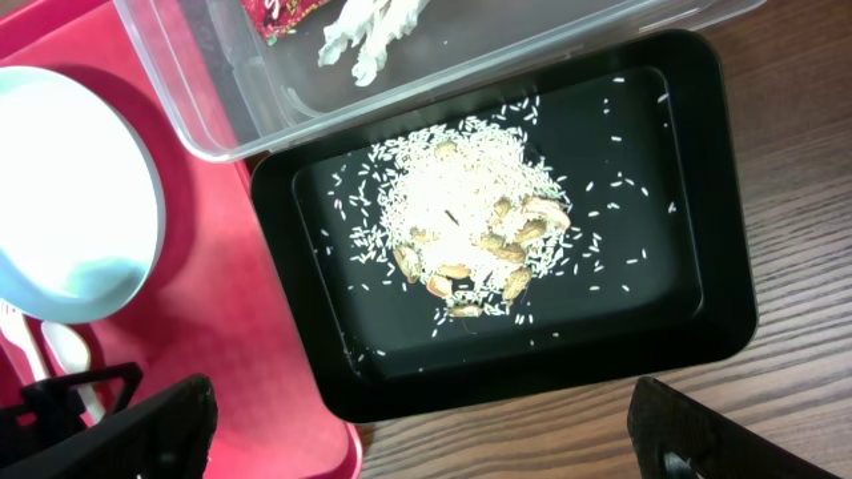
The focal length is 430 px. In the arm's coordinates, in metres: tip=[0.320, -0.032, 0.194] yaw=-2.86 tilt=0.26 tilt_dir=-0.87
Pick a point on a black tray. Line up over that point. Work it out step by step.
Black tray: at (675, 323)
Where the gripper would land: (455, 236)
Error right in the picture ≈ 0.145 m
Error up in the picture ≈ -0.056 m
Picture right, in the arm's axes = (cos(yaw), sin(yaw)) = (cos(-2.86), sin(-2.86)) = (-0.961, -0.278)
Picture up, in the arm's axes = (-sin(yaw), cos(yaw)) = (0.278, -0.961)
Move = error right · picture right + error up · picture up = 0.145 · (-0.961, -0.278) + (-0.056) · (0.278, -0.961) = (-0.155, 0.014) m
Goal = tip + move = (0.320, -0.032) + (-0.155, 0.014) = (0.165, -0.018) m
Distance to move = √((-0.155)² + 0.014²) = 0.156 m
Lined up to begin with (within 0.02 m)? 0.156 ≥ 0.02, so no
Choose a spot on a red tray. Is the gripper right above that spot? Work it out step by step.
Red tray: at (205, 323)
Where the gripper would land: (455, 236)
Error right in the picture ≈ -0.191 m
Error up in the picture ≈ -0.077 m
Picture right, in the arm's axes = (cos(yaw), sin(yaw)) = (cos(-2.86), sin(-2.86)) = (-0.961, -0.278)
Picture up, in the arm's axes = (-sin(yaw), cos(yaw)) = (0.278, -0.961)
Move = error right · picture right + error up · picture up = -0.191 · (-0.961, -0.278) + (-0.077) · (0.278, -0.961) = (0.162, 0.127) m
Goal = tip + move = (0.320, -0.032) + (0.162, 0.127) = (0.482, 0.095) m
Distance to move = √(0.162² + 0.127²) = 0.206 m
Lined up (within 0.02 m)? 0.206 ≥ 0.02, so no
